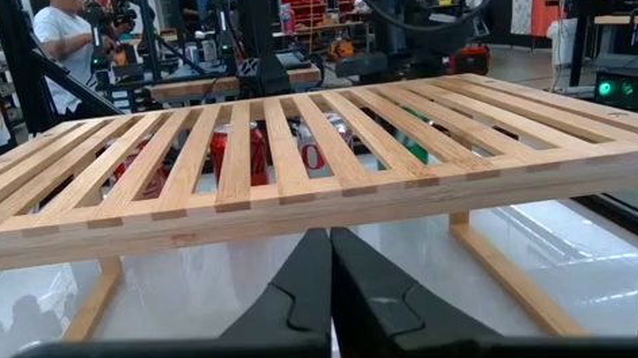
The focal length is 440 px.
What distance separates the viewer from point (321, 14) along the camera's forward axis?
460.0cm

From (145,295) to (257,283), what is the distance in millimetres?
112

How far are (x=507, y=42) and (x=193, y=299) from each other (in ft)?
20.094

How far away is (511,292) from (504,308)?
0.019m

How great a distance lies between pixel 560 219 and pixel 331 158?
1.293 ft

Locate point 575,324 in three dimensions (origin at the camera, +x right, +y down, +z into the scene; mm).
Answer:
(181, 104, 324)

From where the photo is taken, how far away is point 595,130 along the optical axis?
0.761ft

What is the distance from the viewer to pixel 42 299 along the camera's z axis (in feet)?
1.395

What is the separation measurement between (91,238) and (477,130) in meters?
0.199

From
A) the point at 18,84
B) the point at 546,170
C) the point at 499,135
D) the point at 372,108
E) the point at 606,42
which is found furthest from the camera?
the point at 606,42

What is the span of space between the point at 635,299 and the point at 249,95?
549mm

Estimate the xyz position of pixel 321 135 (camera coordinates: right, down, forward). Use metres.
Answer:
(0.001, -0.025, 0.254)

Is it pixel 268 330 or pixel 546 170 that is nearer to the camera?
pixel 268 330

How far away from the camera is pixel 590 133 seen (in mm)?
229

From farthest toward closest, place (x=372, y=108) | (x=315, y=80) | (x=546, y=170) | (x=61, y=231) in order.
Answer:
(x=315, y=80) → (x=372, y=108) → (x=546, y=170) → (x=61, y=231)

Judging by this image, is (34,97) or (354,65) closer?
(354,65)

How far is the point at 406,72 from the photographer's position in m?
0.539

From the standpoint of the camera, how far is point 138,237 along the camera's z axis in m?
0.167

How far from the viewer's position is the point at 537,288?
14.60 inches

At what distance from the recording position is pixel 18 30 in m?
0.631

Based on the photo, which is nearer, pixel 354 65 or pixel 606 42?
pixel 354 65

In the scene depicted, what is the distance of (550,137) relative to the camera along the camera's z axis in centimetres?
22.5

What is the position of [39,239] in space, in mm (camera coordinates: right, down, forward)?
(-107, 23, 159)
